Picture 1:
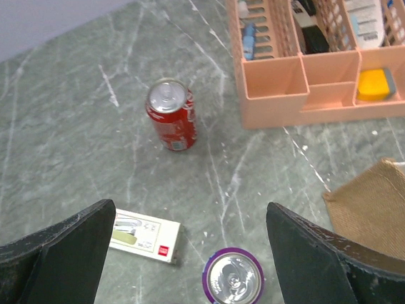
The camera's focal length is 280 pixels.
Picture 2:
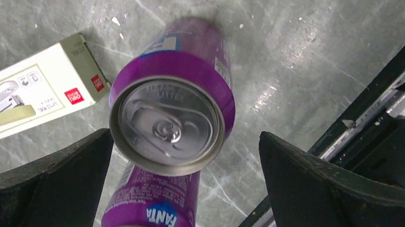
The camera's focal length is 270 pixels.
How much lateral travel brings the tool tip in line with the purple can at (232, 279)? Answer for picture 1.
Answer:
Right: 0.040 m.
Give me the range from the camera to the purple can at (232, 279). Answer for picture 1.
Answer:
0.280 m.
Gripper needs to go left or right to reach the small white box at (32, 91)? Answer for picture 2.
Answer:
Left.
